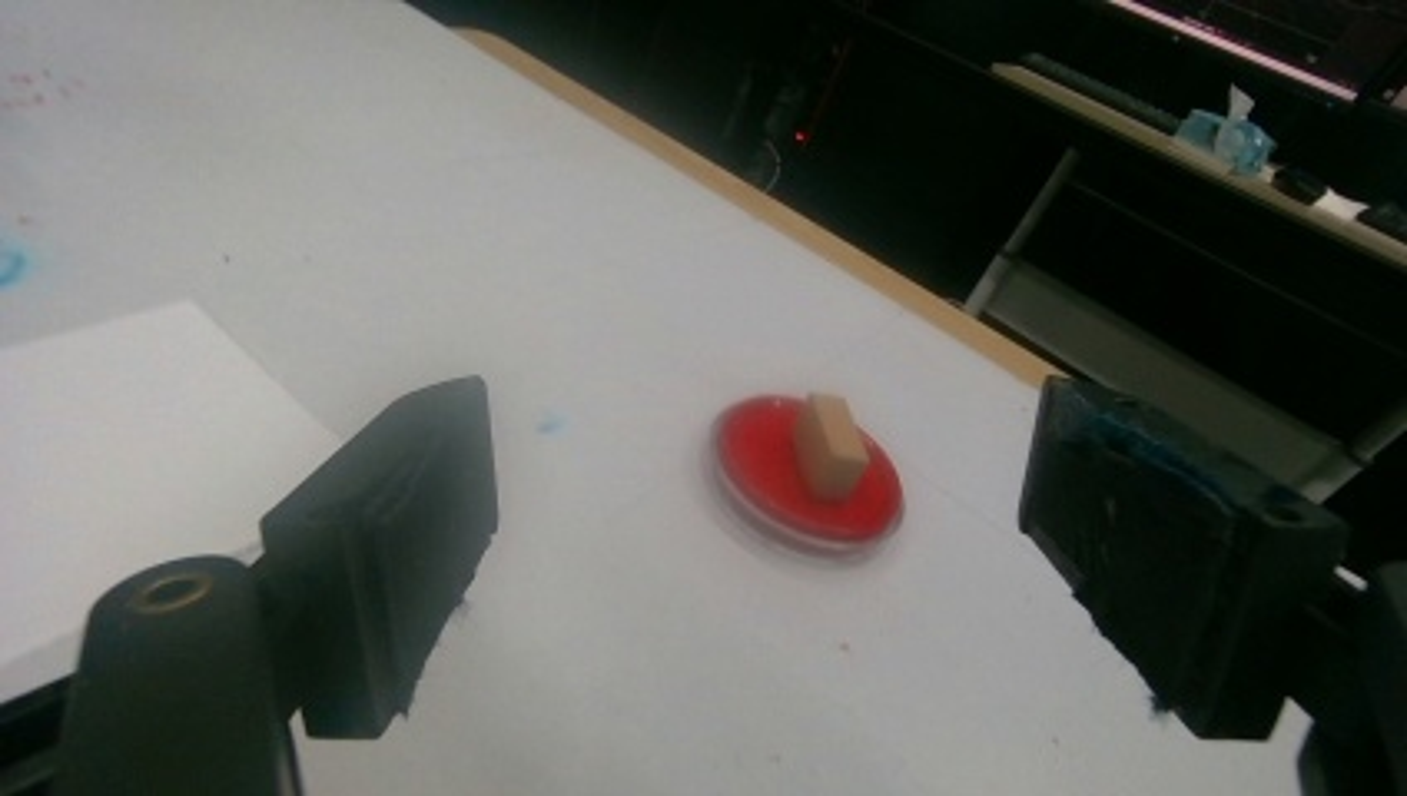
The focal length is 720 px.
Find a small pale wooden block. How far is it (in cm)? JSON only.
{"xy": [834, 456], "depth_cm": 24.8}
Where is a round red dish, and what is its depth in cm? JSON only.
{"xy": [841, 525], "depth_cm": 25.4}
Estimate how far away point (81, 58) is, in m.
0.37
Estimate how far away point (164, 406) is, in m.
0.22
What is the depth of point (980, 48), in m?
1.41
